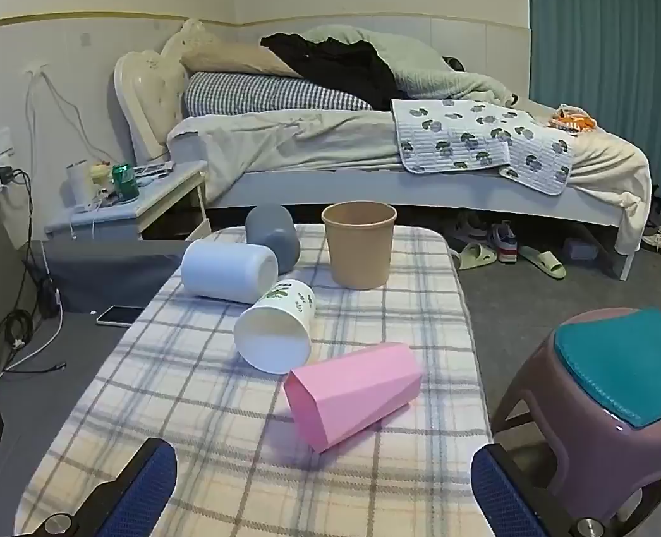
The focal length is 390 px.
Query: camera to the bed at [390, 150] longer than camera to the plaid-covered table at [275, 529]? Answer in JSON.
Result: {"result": true}
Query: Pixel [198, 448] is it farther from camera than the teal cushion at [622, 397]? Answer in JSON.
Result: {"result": false}
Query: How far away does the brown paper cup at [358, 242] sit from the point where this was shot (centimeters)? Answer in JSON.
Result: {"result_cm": 44.1}
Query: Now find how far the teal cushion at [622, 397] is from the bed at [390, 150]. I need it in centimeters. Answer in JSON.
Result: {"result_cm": 117.0}
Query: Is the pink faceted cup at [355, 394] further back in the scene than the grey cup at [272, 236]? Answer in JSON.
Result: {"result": false}
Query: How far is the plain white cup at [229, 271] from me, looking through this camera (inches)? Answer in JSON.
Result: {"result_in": 16.9}
